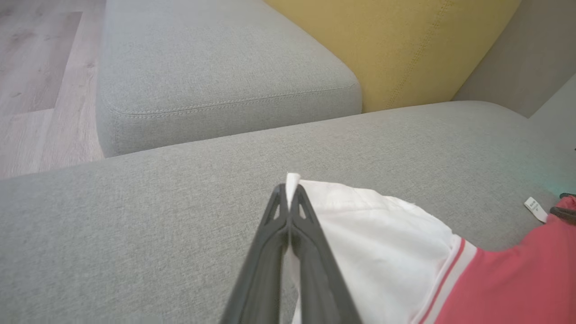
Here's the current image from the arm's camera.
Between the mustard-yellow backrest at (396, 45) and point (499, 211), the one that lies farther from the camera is the mustard-yellow backrest at (396, 45).
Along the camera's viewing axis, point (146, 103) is 34.2 centimetres out.
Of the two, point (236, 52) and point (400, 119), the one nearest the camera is point (400, 119).
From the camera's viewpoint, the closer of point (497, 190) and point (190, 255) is point (190, 255).
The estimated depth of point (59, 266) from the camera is 15.1 centimetres.
